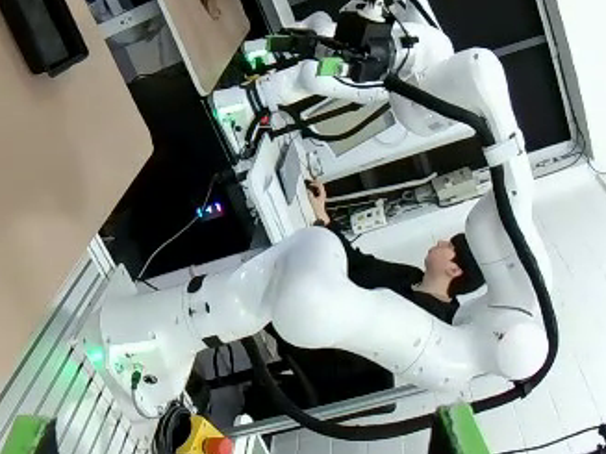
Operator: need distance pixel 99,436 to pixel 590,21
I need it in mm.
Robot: 4523 millimeters
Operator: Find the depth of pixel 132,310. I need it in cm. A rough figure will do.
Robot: 101 centimeters
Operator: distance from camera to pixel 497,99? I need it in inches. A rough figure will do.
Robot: 37 inches
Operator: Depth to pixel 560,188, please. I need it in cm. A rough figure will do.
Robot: 488 centimeters
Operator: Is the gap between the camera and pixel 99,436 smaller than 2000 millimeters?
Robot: yep
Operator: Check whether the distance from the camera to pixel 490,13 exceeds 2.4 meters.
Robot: yep
